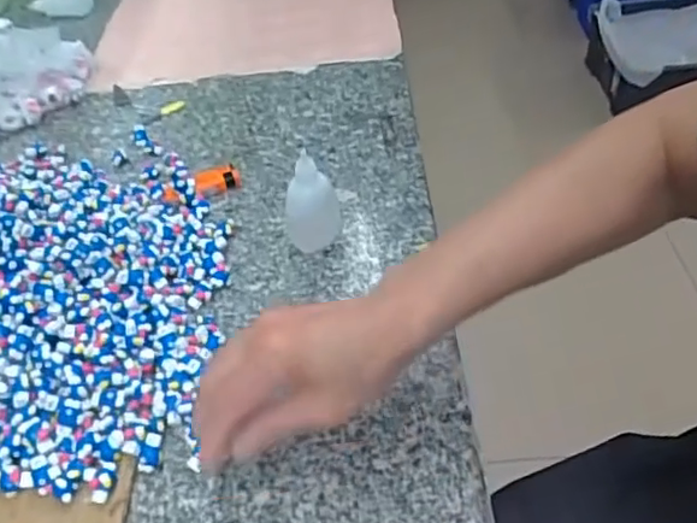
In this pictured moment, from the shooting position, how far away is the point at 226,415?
356 millimetres

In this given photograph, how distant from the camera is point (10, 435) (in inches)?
16.58

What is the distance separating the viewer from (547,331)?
639mm

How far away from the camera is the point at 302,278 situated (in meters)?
0.525

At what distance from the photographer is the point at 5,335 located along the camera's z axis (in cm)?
45.5

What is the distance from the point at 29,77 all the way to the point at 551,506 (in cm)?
65.3

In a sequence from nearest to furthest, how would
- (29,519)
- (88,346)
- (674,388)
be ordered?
(29,519) → (88,346) → (674,388)

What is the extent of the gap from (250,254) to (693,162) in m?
0.317

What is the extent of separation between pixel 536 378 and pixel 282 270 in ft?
0.877

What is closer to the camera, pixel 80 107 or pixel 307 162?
pixel 307 162

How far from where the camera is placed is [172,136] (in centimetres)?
67.6

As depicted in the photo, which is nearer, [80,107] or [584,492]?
[584,492]

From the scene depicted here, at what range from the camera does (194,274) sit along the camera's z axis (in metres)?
0.525

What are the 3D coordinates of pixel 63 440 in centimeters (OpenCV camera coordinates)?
(-17.7, 11.0, 42.4)

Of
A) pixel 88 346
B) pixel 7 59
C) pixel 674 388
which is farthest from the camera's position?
pixel 7 59

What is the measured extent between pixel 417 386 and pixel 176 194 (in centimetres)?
27.1

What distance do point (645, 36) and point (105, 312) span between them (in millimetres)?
1663

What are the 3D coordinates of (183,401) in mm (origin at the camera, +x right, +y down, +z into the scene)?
(-107, 89, 442)

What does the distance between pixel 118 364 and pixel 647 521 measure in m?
0.360

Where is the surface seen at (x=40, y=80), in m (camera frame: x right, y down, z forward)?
(-0.342, -0.201, 0.726)

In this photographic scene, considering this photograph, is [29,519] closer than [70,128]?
Yes

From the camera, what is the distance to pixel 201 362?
18.31 inches

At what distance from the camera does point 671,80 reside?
162.9 cm
